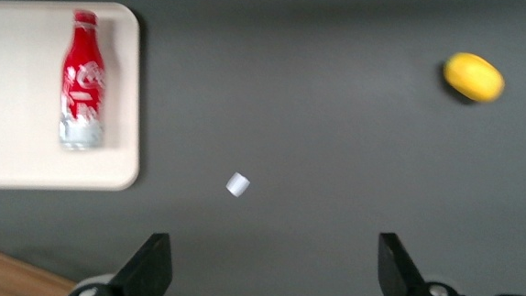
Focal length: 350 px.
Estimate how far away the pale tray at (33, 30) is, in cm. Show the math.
Actual span ~ 27.3 cm
Edges: (67, 3), (67, 188)
Span in pixels = 188 - 3 = 185 px
Distance from the camera = focal length * actual span / span in pixels = 350 * 27.3 / 185 = 51.6 cm
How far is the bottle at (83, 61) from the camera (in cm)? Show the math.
Actual span ~ 19.5 cm
Edges: (80, 149), (85, 10)
Span in pixels = sqrt((85 - 80)**2 + (149 - 10)**2) = 139 px
Distance from the camera = focal length * actual span / span in pixels = 350 * 19.5 / 139 = 49.1 cm
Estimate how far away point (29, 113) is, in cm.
51.6
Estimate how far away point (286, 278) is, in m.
0.522
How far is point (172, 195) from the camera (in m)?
0.519
